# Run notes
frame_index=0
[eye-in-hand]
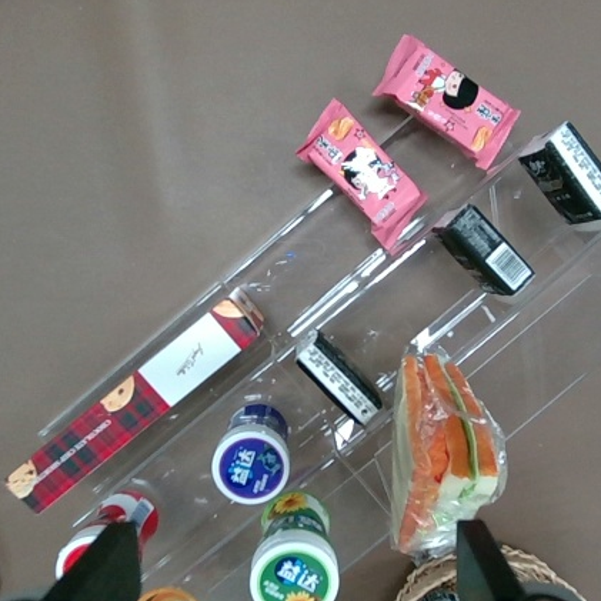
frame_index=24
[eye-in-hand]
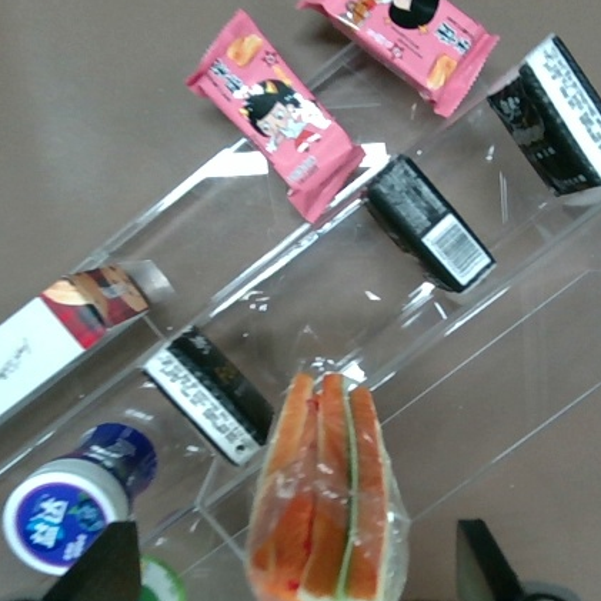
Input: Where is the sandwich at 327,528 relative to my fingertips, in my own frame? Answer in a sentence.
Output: The move is 6 mm to the right, 19 mm down and 37 mm forward.
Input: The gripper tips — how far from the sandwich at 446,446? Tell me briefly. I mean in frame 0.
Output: Close to 181 mm.
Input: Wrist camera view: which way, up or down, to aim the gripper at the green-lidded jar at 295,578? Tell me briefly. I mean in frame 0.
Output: Looks like down.
